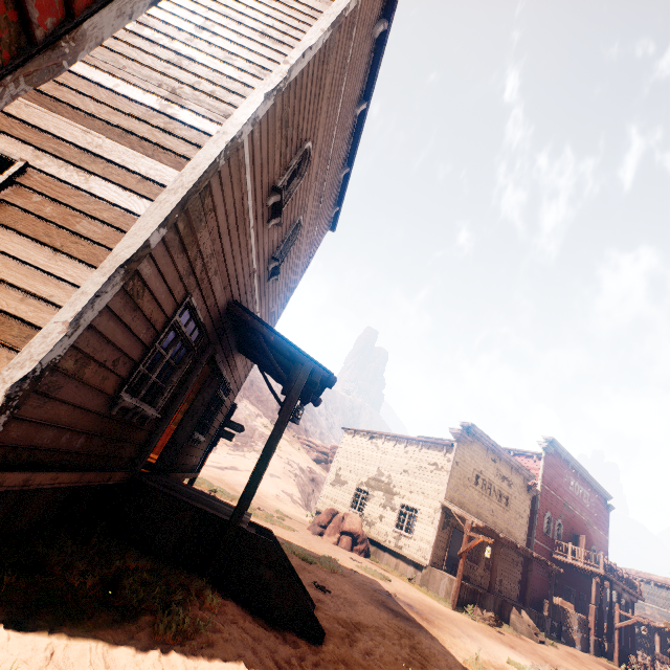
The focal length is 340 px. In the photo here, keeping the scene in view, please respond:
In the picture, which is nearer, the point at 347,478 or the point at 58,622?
the point at 58,622

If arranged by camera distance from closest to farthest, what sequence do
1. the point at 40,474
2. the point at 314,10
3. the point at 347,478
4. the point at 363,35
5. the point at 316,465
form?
the point at 40,474, the point at 314,10, the point at 363,35, the point at 347,478, the point at 316,465

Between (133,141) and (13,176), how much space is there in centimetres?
110

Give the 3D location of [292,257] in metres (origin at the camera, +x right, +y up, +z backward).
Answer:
(-1.20, 2.22, -9.52)

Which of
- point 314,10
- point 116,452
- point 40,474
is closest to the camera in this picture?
point 40,474

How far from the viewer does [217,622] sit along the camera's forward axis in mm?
3564

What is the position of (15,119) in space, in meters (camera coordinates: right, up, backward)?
(-3.18, 2.14, -3.33)

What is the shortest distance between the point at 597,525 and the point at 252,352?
39724mm

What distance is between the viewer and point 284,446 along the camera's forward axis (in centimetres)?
4316

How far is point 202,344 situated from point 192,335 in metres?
0.23

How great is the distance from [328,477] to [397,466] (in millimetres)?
6494

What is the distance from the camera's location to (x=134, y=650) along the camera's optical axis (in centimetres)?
261

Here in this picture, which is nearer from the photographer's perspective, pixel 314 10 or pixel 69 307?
pixel 69 307

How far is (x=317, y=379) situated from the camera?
5859 mm

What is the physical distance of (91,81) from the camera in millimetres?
3688

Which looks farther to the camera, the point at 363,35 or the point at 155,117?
the point at 363,35

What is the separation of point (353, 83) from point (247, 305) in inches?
220

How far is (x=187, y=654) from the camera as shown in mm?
2842

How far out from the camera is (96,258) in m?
2.93

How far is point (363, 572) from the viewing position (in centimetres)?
1329

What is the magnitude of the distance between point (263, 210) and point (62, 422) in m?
4.09

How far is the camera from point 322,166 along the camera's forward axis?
8312 mm

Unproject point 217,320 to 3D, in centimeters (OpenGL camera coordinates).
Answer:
(-207, 25, -588)
